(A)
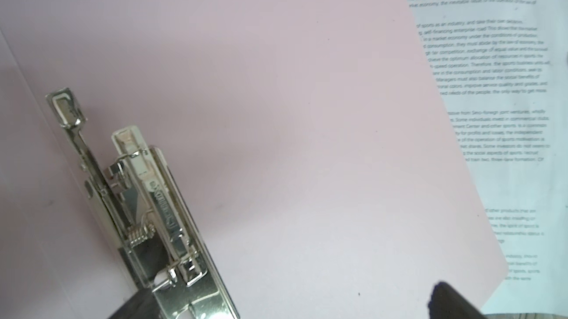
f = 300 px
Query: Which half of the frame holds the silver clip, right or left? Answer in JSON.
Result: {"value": "left"}
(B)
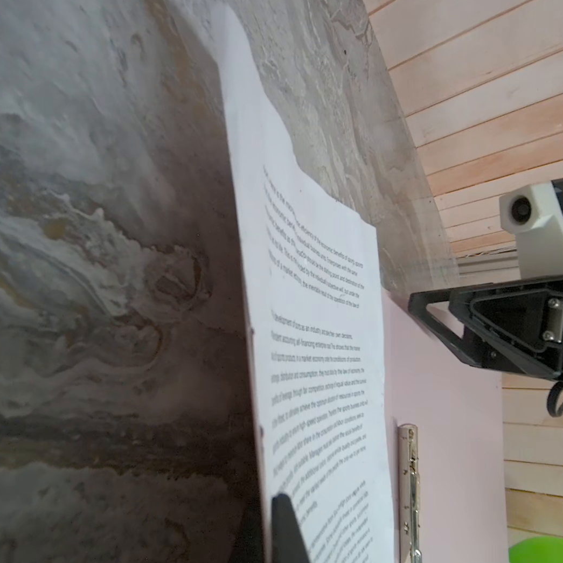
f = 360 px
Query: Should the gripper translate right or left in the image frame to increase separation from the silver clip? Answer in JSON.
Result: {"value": "left"}
